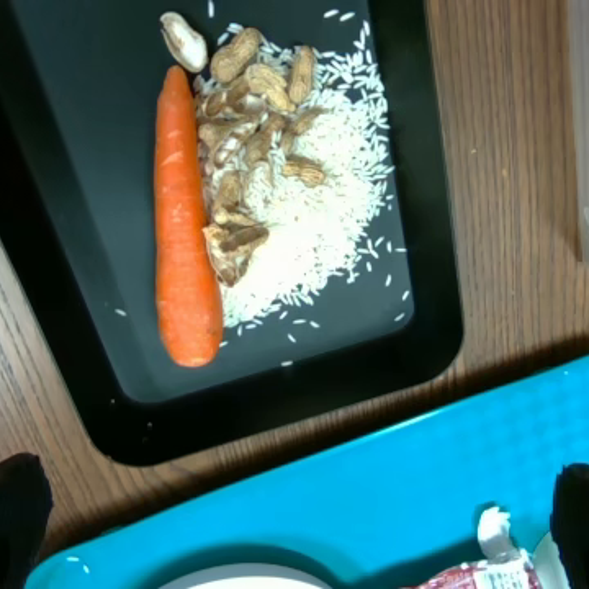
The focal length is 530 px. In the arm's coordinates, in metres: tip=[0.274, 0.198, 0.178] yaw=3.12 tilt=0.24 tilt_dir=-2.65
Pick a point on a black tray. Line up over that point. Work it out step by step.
Black tray: pixel (44, 67)
Where the gripper would land: (229, 257)
Error right in the picture ≈ -0.074 m
Error up in the picture ≈ 0.078 m
Picture right, in the arm's axes = (cos(yaw), sin(yaw)) = (cos(3.12), sin(3.12)) = (-1.000, 0.022)
Picture up, in the arm's axes = (-sin(yaw), cos(yaw)) = (-0.022, -1.000)
Move = error right × picture right + error up × picture up = -0.074 × (-1.000, 0.022) + 0.078 × (-0.022, -1.000) = (0.072, -0.080) m
New position = tip + move = (0.274, 0.198) + (0.072, -0.080) = (0.346, 0.118) m
Distance to move = √(0.072² + (-0.080)²) = 0.108 m
Already lined up (within 0.02 m)? 0.108 ≥ 0.02, so no
